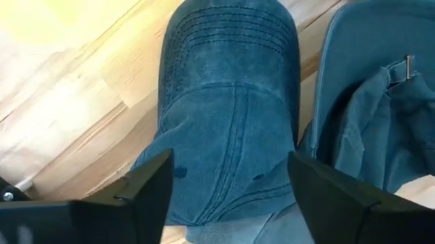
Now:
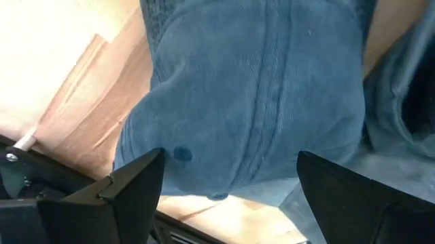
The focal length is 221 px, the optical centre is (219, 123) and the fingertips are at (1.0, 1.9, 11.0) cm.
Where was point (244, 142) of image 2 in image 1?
[221, 164]
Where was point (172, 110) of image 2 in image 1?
[177, 142]
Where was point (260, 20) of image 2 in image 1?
[232, 98]
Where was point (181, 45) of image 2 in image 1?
[186, 108]
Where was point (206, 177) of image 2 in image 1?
[196, 187]
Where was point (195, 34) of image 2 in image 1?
[195, 102]
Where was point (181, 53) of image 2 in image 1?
[186, 111]
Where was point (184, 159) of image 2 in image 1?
[180, 176]
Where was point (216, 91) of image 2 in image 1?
[207, 131]
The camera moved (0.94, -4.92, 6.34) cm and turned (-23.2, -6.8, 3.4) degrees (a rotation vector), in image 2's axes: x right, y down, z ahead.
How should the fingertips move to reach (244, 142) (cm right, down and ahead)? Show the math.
Match in image 1: (221, 164)
Lens distortion: small
Corrected for the turn = (221, 164) rotated by (23.2, 6.8, -3.4) degrees = (248, 72)
Parallax in y = 72 - 142 = -70 px
Pixels from centre = 72 - 123 = -51 px
Depth = (focal length * move down - pixels from centre * move ahead) / parallax = (221 * (-4.92) - (-51) * 6.34) / (-70) = (-1087.32 - (-323.34)) / (-70) = -763.98 / (-70) = 10.9 cm
Right of the camera = (x - centre x) * depth / focal length = (244 - 219) * 10.9 / 221 = 1.2 cm
Down from the camera = (y - centre y) * depth / focal length = (142 - 123) * 10.9 / 221 = 0.9 cm
Offset = (right, down, depth) - fingertips = (1.2, 0.9, 10.9) - (1.0, 1.9, 11.0) = (0.2, -1.0, -0.1) cm
Between the fingers? yes
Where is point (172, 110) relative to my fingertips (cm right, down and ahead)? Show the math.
Match in image 1: (177, 142)
Lens distortion: small
Corrected for the turn = (177, 142) rotated by (23.2, 6.8, -3.4) degrees = (201, 52)
Parallax in y = 52 - 110 = -58 px
Pixels from centre = 52 - 123 = -71 px
Depth = (focal length * move down - pixels from centre * move ahead) / parallax = (221 * (-4.92) - (-71) * 6.34) / (-58) = (-1087.32 - (-450.14)) / (-58) = -637.18 / (-58) = 11.0 cm
Right of the camera = (x - centre x) * depth / focal length = (172 - 219) * 11.0 / 221 = -2.3 cm
Down from the camera = (y - centre y) * depth / focal length = (110 - 123) * 11.0 / 221 = -0.6 cm
Offset = (right, down, depth) - fingertips = (-2.3, -0.6, 11.0) - (1.0, 1.9, 11.0) = (-3.3, -2.5, 0.0) cm
Between the fingers? no
